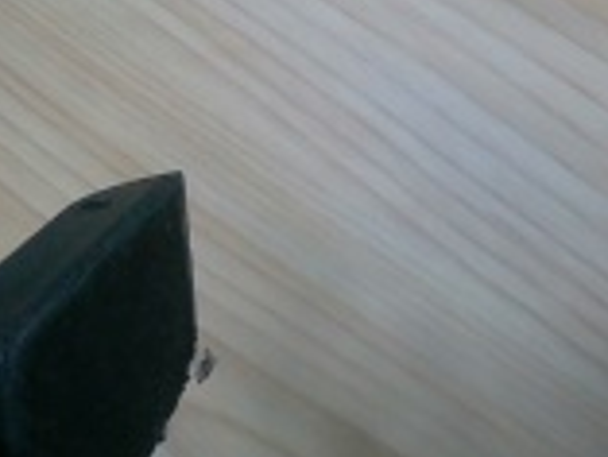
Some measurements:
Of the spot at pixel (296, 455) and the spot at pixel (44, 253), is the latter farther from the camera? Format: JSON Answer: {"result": false}
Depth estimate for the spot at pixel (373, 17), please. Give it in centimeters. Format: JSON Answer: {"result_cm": 16.2}
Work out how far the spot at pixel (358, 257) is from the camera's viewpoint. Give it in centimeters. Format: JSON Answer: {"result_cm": 14.0}
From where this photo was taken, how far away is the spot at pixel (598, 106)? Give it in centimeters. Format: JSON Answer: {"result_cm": 14.3}
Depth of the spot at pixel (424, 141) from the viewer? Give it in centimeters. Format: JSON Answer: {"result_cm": 14.7}
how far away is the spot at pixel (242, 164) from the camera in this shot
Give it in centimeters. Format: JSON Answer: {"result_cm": 15.2}
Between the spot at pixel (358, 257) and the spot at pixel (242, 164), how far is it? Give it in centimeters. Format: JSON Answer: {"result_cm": 2.8}
